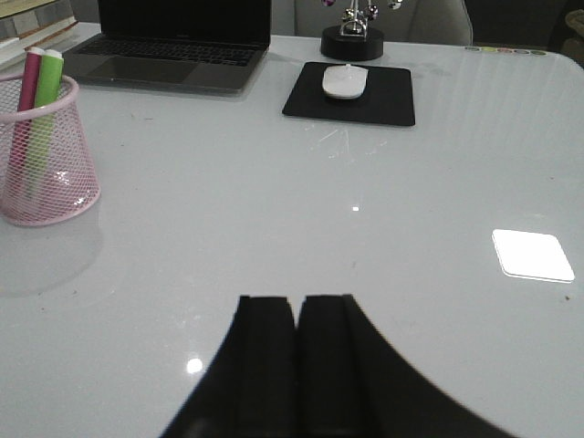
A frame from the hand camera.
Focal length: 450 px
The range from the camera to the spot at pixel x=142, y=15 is 77.8 centimetres.
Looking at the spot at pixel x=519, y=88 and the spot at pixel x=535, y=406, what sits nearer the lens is the spot at pixel x=535, y=406.
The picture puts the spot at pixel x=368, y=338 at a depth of 9.0 centimetres.
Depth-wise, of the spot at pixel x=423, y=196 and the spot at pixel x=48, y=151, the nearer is the spot at pixel x=48, y=151.
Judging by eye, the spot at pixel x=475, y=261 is 35.0 centimetres from the camera.
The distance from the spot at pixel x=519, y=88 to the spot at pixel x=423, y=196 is 34.7 centimetres.
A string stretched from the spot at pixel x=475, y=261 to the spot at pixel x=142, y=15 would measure 69.1 centimetres.
